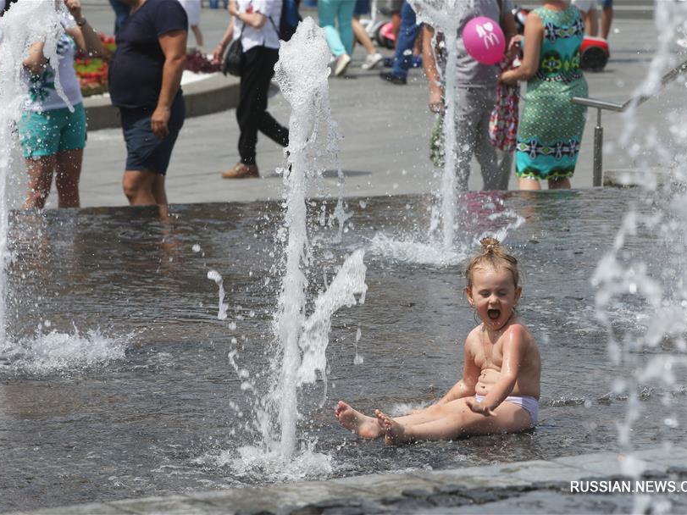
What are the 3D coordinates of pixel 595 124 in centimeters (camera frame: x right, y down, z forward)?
(237, -126, 2925)

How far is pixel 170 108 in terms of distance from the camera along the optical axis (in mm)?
16516

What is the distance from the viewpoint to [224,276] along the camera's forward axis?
14.4 meters

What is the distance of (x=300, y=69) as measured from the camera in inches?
404

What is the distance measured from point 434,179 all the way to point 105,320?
11.0 metres

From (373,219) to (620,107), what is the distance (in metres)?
2.25

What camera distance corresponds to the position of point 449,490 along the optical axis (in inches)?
296

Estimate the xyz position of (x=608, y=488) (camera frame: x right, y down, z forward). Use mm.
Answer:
(647, 563, 7574)

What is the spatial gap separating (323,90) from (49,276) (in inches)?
166

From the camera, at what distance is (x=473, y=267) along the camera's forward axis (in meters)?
9.62

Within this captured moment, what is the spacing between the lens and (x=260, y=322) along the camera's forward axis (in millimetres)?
12617

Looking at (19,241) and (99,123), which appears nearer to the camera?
(19,241)

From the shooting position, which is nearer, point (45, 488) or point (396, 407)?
point (45, 488)

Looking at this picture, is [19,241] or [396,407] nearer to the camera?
[396,407]

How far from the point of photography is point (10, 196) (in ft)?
68.8

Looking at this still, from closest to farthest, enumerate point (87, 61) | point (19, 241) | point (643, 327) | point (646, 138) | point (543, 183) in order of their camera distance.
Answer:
point (643, 327) < point (19, 241) < point (543, 183) < point (646, 138) < point (87, 61)

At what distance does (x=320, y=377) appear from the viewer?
10.9 m

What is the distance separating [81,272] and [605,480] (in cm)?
710

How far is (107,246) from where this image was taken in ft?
51.1

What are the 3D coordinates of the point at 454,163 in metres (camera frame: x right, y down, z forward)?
(0.61, -0.52, 17.19)

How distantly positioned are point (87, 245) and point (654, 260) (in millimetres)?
2859

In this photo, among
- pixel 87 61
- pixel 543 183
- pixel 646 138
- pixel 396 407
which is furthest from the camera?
pixel 87 61

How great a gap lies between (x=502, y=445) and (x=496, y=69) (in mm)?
9602
